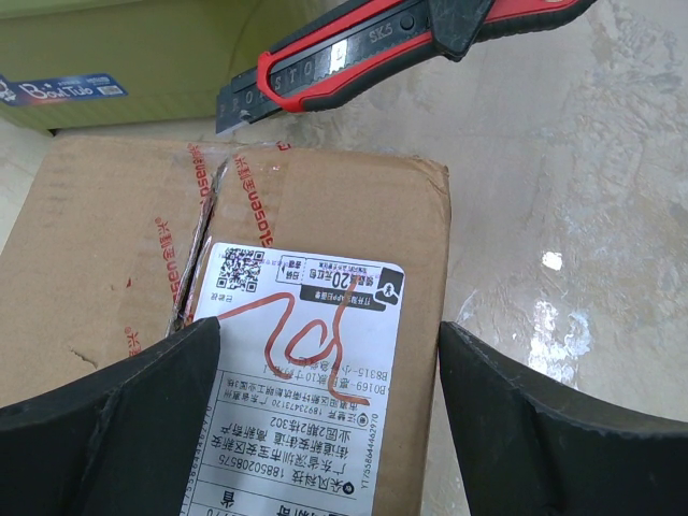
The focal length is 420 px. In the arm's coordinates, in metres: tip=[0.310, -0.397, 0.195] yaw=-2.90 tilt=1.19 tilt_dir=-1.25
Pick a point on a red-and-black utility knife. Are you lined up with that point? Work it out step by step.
Red-and-black utility knife: at (367, 40)
Going straight down, the gripper lands at: (327, 330)
Error right in the image ≈ 0.018 m
Error up in the image ≈ 0.108 m
Image right, in the arm's axes = (cos(yaw), sin(yaw)) = (cos(-2.90), sin(-2.90)) = (-0.971, -0.239)
Image up, in the arm's axes = (-sin(yaw), cos(yaw)) = (0.239, -0.971)
Move = error right * image right + error up * image up = 0.018 * (-0.971, -0.239) + 0.108 * (0.239, -0.971) = (0.008, -0.109) m
New position = tip + move = (0.310, -0.397) + (0.008, -0.109) = (0.318, -0.506) m
Distance to move = sqrt(0.008^2 + (-0.109)^2) = 0.109 m
Lined up (within 0.02 m)? 0.109 >= 0.02, so no
